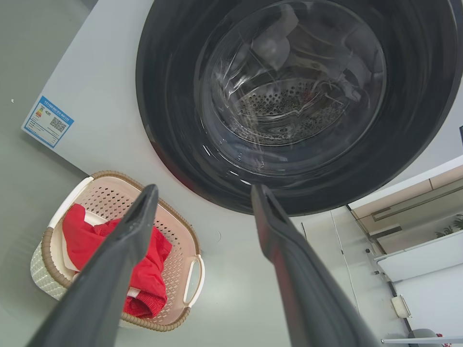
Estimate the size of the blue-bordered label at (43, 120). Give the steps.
Physical span ~ 7.1 cm
Edges: (32, 111), (62, 134)
Apparent span = sqrt((62 - 32)**2 + (134 - 111)**2) = 38 px
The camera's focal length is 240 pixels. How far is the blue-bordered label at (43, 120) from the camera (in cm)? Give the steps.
Depth = focal length * physical span / apparent span = 240 * 7.1 / 38 = 44.8 cm
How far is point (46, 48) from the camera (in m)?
0.678
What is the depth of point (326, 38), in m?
0.339
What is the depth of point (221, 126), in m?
0.451
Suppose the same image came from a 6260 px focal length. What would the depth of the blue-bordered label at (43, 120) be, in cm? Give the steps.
Depth = focal length * physical span / apparent span = 6260 * 7.1 / 38 = 1169.6 cm
